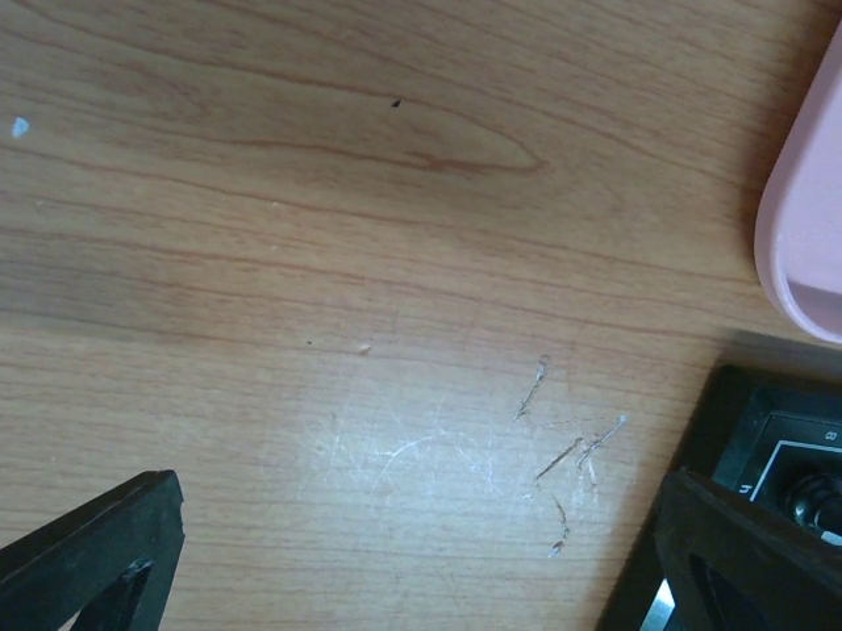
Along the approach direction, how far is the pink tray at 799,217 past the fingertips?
About 6.1 cm

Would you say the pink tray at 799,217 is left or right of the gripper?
Right

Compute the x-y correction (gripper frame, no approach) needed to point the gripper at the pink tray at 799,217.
10.0 cm right; 3.9 cm up

